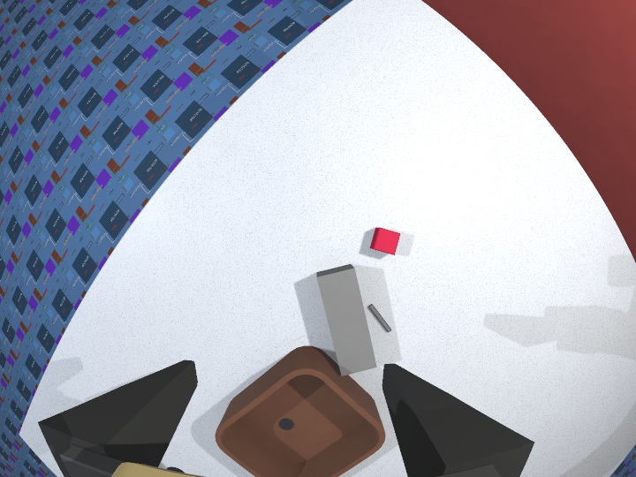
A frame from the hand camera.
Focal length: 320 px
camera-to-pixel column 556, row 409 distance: 37.7 centimetres
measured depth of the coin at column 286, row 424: 36.7 centimetres
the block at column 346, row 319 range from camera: 32.9 centimetres
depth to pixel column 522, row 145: 36.5 centimetres
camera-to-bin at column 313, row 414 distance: 36.9 centimetres
